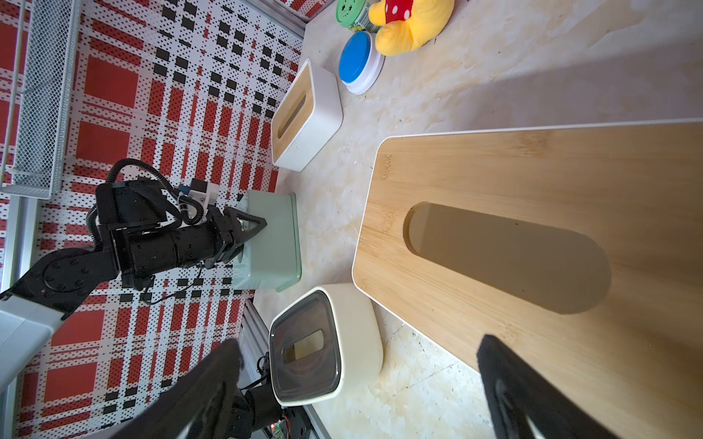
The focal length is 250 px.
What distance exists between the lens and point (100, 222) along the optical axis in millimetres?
320

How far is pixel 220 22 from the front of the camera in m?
0.58

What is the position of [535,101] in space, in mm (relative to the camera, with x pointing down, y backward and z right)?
(-95, -217, 161)

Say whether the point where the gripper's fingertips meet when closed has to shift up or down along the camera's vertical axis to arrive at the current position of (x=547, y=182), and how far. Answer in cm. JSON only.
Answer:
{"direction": "up", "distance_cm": 6.6}

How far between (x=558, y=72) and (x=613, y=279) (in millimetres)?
185

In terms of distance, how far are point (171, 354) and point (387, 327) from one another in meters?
0.65

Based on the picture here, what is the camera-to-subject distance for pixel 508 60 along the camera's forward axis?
0.24 metres

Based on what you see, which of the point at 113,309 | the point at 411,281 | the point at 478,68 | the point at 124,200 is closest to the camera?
the point at 411,281

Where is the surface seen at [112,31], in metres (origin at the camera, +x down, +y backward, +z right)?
(-0.335, -0.478, -0.470)

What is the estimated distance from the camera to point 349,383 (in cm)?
26.9

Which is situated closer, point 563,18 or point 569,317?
point 569,317

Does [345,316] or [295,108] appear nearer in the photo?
[345,316]

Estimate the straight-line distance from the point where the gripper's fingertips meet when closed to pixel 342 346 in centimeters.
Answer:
19.4

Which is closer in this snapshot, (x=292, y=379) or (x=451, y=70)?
(x=451, y=70)

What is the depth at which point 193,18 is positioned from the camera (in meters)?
0.55

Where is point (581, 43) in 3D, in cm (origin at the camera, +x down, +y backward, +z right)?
(-13.0, -19.8, 18.3)

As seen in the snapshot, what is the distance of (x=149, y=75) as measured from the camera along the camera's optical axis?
1.708ft

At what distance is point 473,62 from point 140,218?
46.1 cm

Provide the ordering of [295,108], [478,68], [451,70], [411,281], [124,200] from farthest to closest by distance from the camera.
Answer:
1. [295,108]
2. [124,200]
3. [451,70]
4. [478,68]
5. [411,281]

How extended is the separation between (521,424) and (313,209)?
438mm

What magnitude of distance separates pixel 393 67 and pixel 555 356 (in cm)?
36.6

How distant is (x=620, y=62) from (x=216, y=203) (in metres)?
0.72

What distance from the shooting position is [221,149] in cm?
62.7

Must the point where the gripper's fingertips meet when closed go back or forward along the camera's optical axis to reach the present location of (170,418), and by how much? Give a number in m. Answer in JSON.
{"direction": "back", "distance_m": 0.032}

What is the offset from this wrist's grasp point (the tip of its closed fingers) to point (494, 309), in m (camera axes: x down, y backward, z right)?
(-0.003, -0.040, 0.076)

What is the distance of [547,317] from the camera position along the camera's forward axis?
0.12 meters

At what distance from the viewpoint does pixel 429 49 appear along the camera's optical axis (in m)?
0.32
